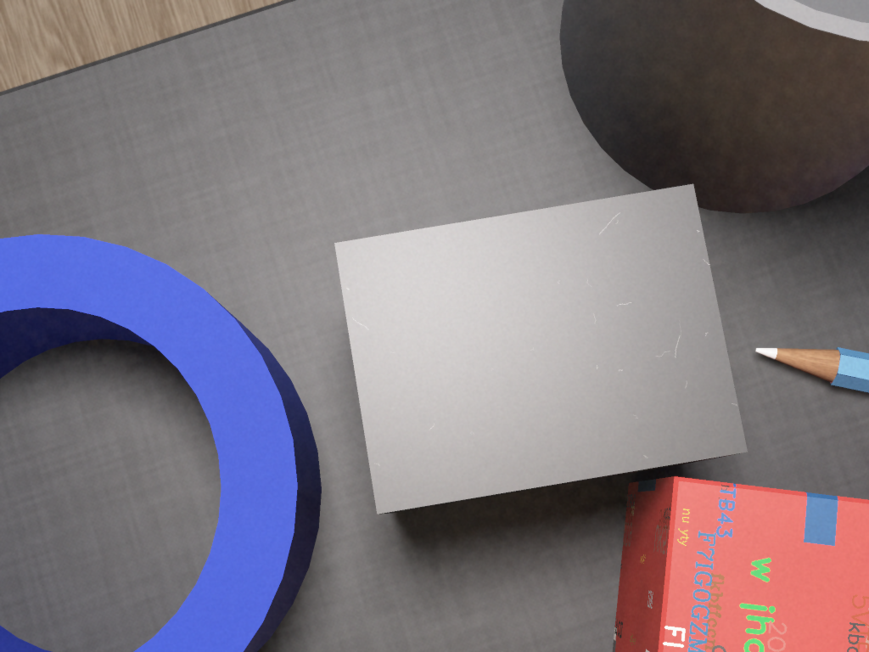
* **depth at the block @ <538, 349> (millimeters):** 237
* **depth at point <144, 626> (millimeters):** 294
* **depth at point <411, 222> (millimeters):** 307
